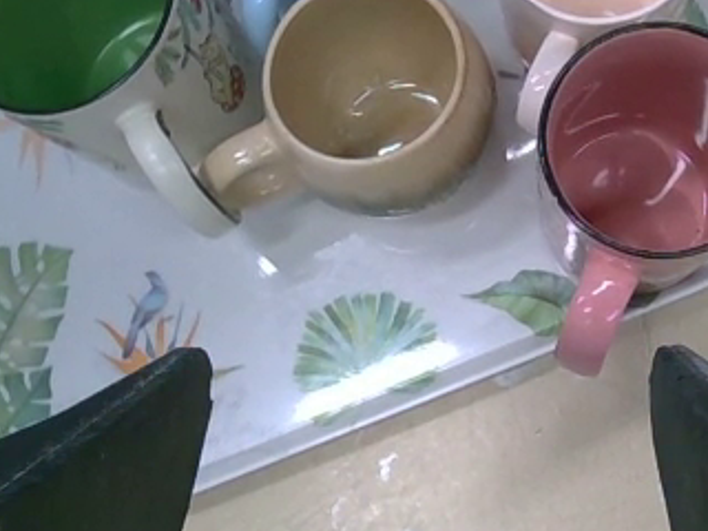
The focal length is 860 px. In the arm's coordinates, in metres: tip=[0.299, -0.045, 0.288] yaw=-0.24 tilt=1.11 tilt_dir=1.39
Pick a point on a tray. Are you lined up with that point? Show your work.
Tray: pixel (54, 275)
Spot straight below the gripper: (523, 431)
Gap right in the image ≈ -0.241 m
Gap up in the image ≈ 0.080 m
Image right, in the arm's axes = (cos(yaw), sin(yaw)) = (cos(-0.24), sin(-0.24)) = (0.971, -0.238)
Image up, in the arm's axes = (-sin(yaw), cos(yaw)) = (0.238, 0.971)
Move = gap right * image right + gap up * image up = -0.241 * (0.971, -0.238) + 0.080 * (0.238, 0.971) = (-0.215, 0.135) m
New position = tip + move = (0.299, -0.045) + (-0.215, 0.135) = (0.084, 0.090) m
Distance to move = sqrt((-0.215)^2 + 0.135^2) = 0.254 m
Lined up (within 0.02 m)? 0.254 >= 0.02, so no
